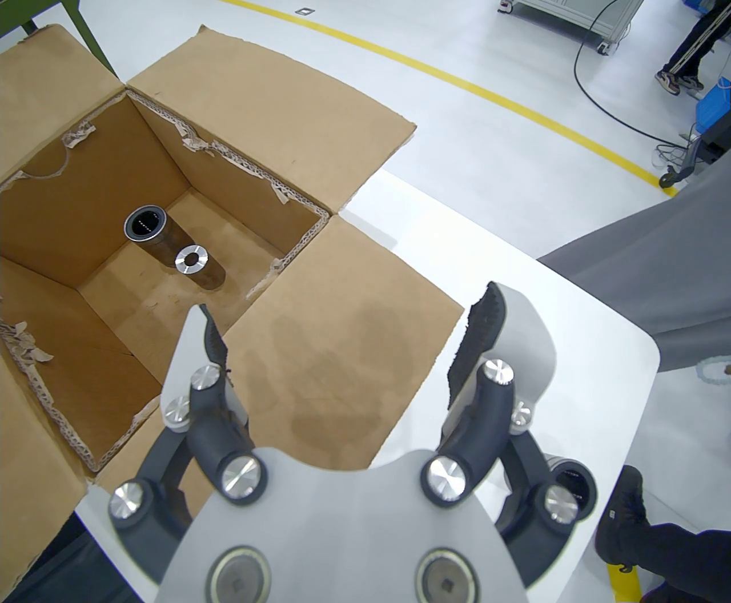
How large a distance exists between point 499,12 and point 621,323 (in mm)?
2964

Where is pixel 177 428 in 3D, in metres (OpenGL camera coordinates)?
(-0.050, -0.040, -0.076)

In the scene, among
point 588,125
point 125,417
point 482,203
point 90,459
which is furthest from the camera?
point 588,125

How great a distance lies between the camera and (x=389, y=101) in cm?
149.5

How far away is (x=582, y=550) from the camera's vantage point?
245 millimetres

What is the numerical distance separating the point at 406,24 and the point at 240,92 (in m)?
2.428

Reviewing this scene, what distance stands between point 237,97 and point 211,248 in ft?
0.646

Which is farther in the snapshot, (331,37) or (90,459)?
(331,37)

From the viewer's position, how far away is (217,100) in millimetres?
258

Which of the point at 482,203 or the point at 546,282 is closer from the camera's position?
the point at 546,282

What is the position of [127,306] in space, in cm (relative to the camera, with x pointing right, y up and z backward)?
(-29.5, -2.2, -34.7)

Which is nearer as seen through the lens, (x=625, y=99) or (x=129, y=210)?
(x=129, y=210)

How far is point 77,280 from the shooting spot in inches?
13.88

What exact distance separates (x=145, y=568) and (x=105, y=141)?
41.0cm

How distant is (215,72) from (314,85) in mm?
113

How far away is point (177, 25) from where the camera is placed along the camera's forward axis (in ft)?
6.157

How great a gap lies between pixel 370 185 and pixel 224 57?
24.0 centimetres

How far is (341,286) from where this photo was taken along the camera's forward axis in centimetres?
19.1

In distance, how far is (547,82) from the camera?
159.0cm

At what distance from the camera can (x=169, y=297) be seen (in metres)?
0.351

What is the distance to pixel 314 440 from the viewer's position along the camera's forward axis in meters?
0.156

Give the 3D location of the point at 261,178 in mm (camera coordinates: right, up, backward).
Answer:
(-79, 96, -234)

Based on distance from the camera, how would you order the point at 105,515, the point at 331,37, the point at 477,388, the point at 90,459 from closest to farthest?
the point at 477,388, the point at 90,459, the point at 105,515, the point at 331,37
